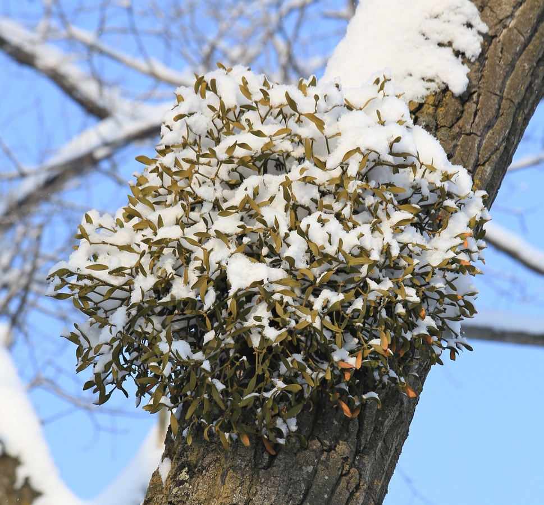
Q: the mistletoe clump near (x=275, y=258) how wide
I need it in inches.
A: That'd be about 22.0in.
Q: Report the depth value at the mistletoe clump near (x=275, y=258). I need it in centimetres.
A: Approximately 103.8cm.
